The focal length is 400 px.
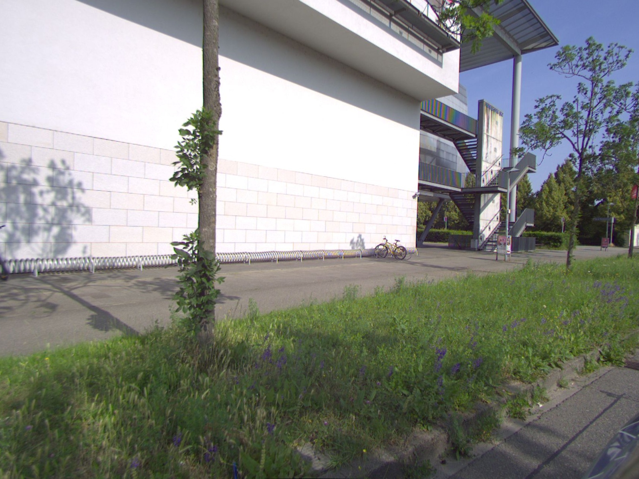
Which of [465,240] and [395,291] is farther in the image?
[465,240]

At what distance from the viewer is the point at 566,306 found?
636 cm

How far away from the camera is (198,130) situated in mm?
3396

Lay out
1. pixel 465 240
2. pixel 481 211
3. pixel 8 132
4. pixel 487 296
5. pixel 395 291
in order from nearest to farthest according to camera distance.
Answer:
pixel 487 296 < pixel 395 291 < pixel 8 132 < pixel 481 211 < pixel 465 240

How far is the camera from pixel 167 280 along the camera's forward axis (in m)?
9.36

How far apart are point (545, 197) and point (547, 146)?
54.6 metres

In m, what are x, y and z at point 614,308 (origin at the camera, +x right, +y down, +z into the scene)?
(4.42, 0.99, 6.03)

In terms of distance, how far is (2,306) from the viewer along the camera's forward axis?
243 inches

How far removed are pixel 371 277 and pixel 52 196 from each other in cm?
863

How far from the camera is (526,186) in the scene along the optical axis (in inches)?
2664

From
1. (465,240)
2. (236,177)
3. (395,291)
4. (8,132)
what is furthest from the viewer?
(465,240)

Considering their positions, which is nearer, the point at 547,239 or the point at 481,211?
the point at 481,211

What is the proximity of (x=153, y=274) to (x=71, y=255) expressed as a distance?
229cm

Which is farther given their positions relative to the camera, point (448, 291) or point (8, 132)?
point (8, 132)

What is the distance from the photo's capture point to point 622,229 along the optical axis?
55386 mm

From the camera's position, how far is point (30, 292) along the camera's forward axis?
723 centimetres

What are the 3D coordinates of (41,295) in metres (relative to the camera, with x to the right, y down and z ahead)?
(-4.95, 0.96, 6.97)

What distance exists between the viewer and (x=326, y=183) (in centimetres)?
1715

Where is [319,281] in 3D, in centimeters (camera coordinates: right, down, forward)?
(0, 102, 1008)

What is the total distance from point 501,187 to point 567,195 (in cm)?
4263

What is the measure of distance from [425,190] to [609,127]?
18761 mm

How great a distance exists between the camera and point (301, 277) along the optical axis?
35.3 ft

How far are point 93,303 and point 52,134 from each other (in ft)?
18.9
